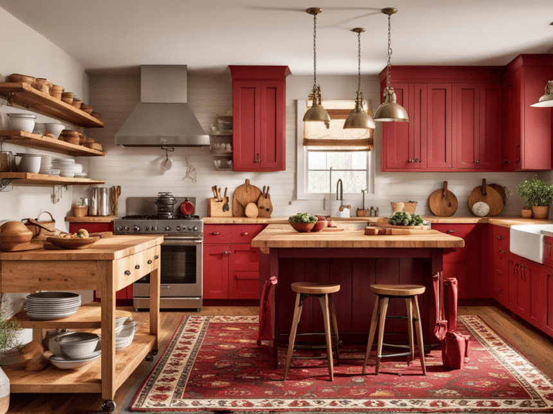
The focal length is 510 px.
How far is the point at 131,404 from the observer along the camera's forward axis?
124 inches

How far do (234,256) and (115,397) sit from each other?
2.78 m

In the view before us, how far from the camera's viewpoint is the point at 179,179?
655 centimetres

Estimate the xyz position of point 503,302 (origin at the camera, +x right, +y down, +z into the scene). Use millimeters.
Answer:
(2400, 1017, 5375)

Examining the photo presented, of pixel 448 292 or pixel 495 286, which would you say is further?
pixel 495 286

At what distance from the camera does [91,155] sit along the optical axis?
225 inches

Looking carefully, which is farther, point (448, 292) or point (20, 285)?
point (448, 292)

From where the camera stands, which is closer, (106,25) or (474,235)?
(106,25)

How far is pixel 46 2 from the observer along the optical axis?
4186 mm

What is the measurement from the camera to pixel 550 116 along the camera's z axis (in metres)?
5.52

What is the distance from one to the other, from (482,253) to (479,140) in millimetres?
1367

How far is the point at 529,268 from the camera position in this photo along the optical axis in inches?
181

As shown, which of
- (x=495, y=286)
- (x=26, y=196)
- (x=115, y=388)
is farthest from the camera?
(x=495, y=286)

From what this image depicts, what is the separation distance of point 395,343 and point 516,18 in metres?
2.99

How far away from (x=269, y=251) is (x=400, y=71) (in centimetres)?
336

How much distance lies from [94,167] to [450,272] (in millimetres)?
4517

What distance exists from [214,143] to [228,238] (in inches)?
51.7

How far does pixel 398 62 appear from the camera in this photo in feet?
19.5

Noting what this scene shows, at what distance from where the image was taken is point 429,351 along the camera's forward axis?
13.0ft

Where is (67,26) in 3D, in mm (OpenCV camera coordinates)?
(-1913, -1656, 4782)

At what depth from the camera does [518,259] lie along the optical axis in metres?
4.87

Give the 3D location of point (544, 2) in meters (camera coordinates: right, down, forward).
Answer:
(2.16, -1.64, 4.07)

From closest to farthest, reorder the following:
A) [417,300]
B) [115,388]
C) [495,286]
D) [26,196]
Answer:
[115,388] → [417,300] → [26,196] → [495,286]
